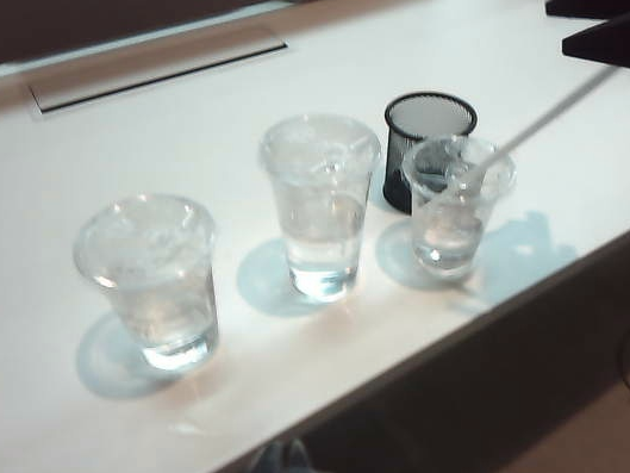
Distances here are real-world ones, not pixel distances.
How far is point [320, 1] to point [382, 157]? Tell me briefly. That's roughly 0.503 meters.
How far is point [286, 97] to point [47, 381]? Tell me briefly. That's roughly 0.486 meters.
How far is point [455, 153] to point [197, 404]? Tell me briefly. That's roughly 0.305 meters.
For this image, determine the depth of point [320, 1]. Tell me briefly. I'd say 1.023 meters.
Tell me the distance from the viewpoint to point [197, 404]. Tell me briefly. Estimated at 0.427 meters.
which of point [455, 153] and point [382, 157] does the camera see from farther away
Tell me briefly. The more distant is point [382, 157].
